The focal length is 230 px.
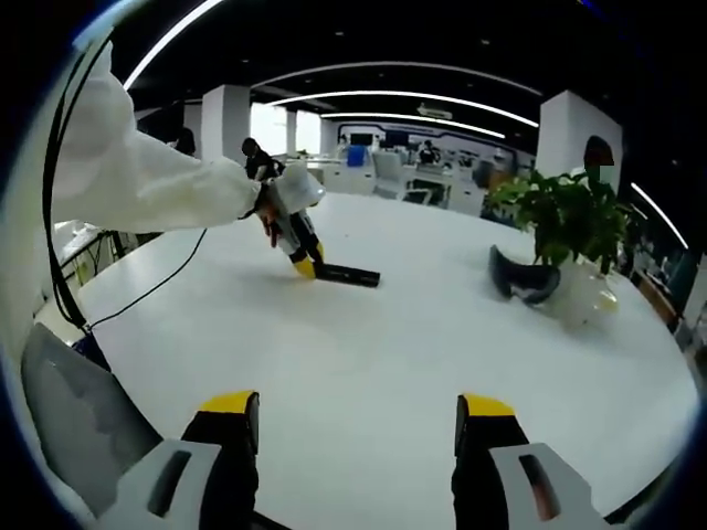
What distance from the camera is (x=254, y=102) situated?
3.209 meters

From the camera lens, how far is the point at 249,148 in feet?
6.683

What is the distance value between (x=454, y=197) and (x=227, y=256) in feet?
8.047

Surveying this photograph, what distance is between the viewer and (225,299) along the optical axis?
1.183 feet

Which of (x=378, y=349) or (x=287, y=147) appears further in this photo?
(x=287, y=147)

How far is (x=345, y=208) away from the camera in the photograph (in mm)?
889

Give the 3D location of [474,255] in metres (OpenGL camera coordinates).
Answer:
(0.323, 0.076, -0.573)

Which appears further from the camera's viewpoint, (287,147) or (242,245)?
(287,147)

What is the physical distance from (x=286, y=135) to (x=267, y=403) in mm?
5517

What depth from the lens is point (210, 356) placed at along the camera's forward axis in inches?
10.11

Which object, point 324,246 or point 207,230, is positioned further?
point 207,230

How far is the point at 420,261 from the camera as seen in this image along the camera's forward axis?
52.0cm

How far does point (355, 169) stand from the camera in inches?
98.13

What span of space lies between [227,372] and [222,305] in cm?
14.6

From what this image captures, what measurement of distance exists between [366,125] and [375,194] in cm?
366.9

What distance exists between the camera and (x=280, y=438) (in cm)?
18.3

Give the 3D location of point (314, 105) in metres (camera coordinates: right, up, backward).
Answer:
(-0.956, 4.149, -4.197)
